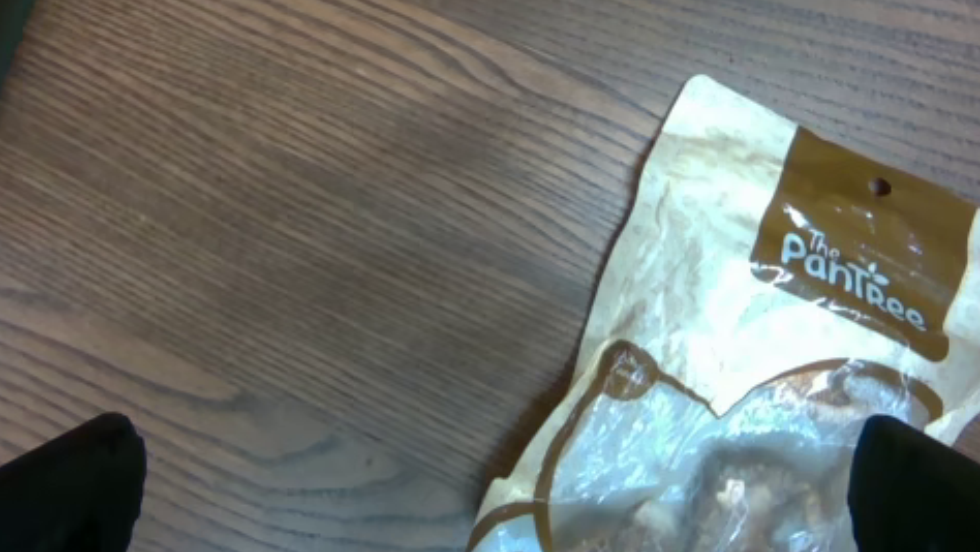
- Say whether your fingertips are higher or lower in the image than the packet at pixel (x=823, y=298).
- lower
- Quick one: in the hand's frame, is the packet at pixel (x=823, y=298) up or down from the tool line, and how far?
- down 4.7 cm
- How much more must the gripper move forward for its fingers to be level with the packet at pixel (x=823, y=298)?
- 11.3 cm
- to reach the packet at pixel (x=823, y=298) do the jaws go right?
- yes
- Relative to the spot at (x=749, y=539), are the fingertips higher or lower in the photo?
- higher
